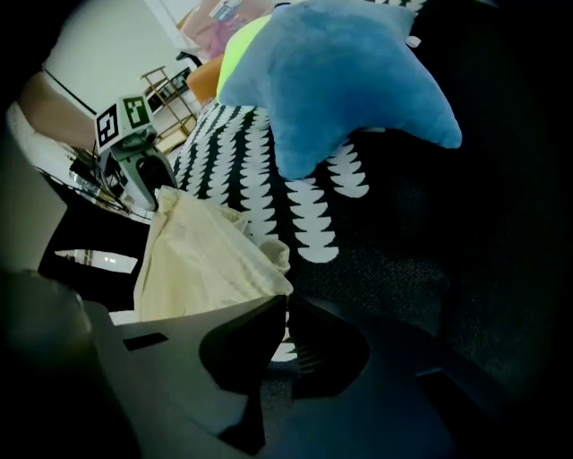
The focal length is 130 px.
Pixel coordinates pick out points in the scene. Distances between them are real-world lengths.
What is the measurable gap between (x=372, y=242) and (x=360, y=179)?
8.1cm

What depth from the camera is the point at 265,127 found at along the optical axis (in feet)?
0.701

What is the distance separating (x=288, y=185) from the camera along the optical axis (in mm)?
174

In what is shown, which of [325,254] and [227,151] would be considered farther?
[227,151]

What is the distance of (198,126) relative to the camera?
339mm

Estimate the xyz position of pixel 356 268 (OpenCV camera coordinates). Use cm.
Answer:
(7.6, 4.3, 13.5)

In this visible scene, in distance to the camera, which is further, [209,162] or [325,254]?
[209,162]

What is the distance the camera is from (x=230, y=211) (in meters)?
0.171

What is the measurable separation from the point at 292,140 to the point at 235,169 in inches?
4.17

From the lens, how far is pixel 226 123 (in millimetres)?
257

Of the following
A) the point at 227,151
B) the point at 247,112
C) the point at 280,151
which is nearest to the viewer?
the point at 280,151

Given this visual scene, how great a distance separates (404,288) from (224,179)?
11.28 inches

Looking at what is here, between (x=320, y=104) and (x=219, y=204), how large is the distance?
0.180 m

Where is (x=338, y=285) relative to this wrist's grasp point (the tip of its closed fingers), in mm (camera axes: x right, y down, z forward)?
(63, 8, 29)

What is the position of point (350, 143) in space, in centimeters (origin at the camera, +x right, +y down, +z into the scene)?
(9.2, -12.3, 16.8)

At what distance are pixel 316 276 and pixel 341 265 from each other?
0.030 meters

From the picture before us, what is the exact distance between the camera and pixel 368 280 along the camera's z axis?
12.9 centimetres

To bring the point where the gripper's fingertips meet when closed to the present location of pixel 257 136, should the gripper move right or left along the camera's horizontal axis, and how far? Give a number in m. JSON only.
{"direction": "left", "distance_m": 0.045}

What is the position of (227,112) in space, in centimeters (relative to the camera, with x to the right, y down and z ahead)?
(-17.0, -33.5, 30.2)

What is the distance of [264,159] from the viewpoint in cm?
19.7

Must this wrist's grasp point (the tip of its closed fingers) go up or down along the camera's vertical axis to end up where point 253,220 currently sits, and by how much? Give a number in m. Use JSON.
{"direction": "up", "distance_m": 0.063}

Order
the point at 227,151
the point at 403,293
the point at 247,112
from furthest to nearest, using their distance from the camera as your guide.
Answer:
the point at 247,112 > the point at 227,151 > the point at 403,293

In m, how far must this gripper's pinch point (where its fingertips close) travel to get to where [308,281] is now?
0.047

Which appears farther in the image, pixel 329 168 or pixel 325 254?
pixel 329 168

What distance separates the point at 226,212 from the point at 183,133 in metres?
1.502

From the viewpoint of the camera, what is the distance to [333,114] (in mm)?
119

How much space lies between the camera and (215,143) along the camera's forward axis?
0.235 metres
